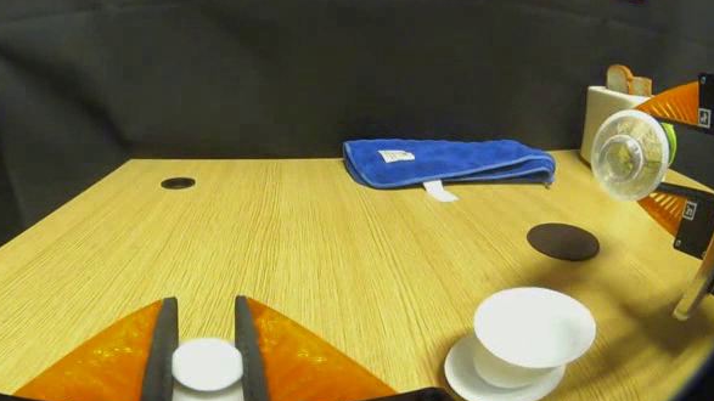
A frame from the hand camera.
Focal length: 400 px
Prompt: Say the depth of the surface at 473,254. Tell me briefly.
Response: About 41.5 centimeters from the camera.

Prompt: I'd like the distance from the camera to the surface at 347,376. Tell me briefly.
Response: Approximately 10.5 centimeters.

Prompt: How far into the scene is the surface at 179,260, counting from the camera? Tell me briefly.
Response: Its depth is about 36.5 centimeters.

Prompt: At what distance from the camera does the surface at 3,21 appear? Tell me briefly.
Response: I'd estimate 39.3 centimeters.

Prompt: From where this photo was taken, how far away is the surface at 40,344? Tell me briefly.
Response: Depth: 19.6 centimeters.

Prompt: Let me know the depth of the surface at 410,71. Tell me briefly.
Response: The surface at 410,71 sits about 65.1 centimeters away.

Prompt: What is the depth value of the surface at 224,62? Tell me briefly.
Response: 60.0 centimeters, roughly.

